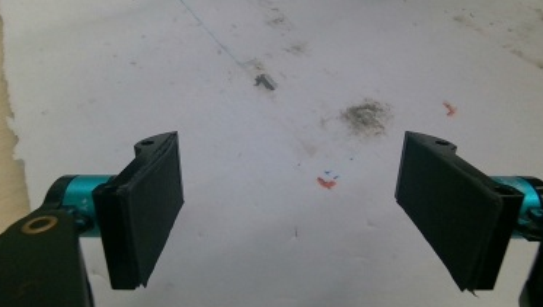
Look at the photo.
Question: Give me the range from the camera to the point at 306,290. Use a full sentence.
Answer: Measured from the camera, the point at 306,290 is 13.1 cm away.

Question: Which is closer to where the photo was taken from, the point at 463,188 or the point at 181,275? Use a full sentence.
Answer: Comparing the point at 463,188 and the point at 181,275, the smaller distance from the camera belongs to the point at 463,188.

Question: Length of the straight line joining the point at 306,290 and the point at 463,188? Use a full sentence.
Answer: Measured point to point, the point at 306,290 and the point at 463,188 are 7.8 cm apart.

